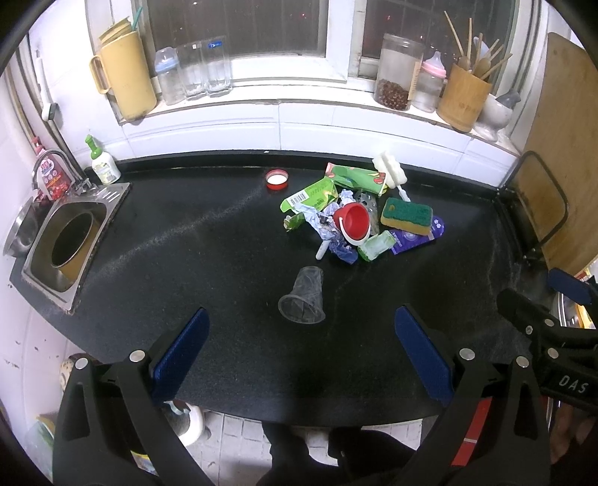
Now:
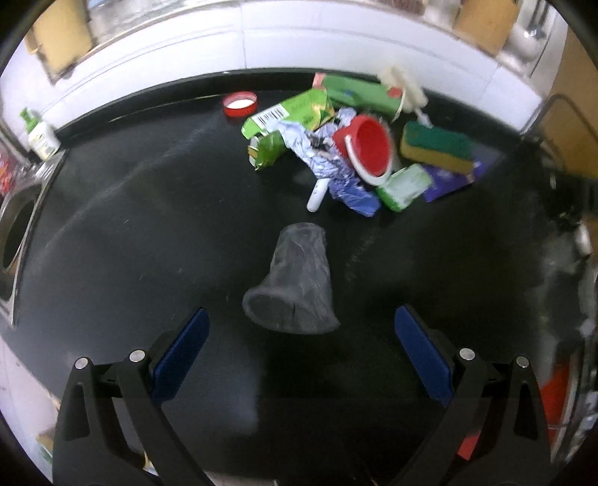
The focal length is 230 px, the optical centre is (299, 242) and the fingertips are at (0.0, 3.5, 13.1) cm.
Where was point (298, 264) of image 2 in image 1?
[307, 287]
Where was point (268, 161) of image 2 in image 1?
[295, 227]
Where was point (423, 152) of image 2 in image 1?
[394, 221]
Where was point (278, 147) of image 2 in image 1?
[301, 220]
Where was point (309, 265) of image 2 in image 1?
[313, 288]
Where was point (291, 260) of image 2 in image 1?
[304, 285]
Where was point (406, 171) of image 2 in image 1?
[380, 235]
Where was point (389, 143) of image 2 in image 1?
[369, 217]
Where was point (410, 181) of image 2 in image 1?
[383, 242]
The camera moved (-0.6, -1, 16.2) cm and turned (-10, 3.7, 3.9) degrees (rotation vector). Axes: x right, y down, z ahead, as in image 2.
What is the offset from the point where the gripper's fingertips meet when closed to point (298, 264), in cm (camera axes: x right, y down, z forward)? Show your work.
In image 1: (307, 287)
Lens distortion: small
Corrected for the turn = (307, 287) rotated by (10, -3.7, -3.9) degrees = (294, 246)
Shift in y = 246 - 264 = -18 px
Pixels from centre = 246 - 242 = 4 px
Depth = (focal length · move down - pixels from centre · move ahead) / shift = (230 · (-1) - 4 · 16.2) / (-18) = (-230 - 64.8) / (-18) = -294.8 / (-18) = 16.4 cm
Right of the camera = (x - centre x) · depth / focal length = (298 - 299) · 16.4 / 230 = -0.1 cm
Down from the camera = (y - centre y) · depth / focal length = (264 - 242) · 16.4 / 230 = 1.6 cm
From the fingertips = (right, down, depth) - fingertips = (-0.1, 1.6, 16.4) - (0.0, 3.5, 13.1) = (-0.1, -1.9, 3.3) cm
Between the fingers? no
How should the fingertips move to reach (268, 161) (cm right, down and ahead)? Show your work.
In image 1: (295, 227)
Lens distortion: too large to triangulate
Depth ≈ 22.8 cm
Right of the camera ≈ -3.3 cm
Down from the camera ≈ -8.4 cm
From the fingertips = (right, down, depth) - fingertips = (-3.3, -8.4, 22.8) - (0.0, 3.5, 13.1) = (-3.3, -11.9, 9.7) cm
Between the fingers? no
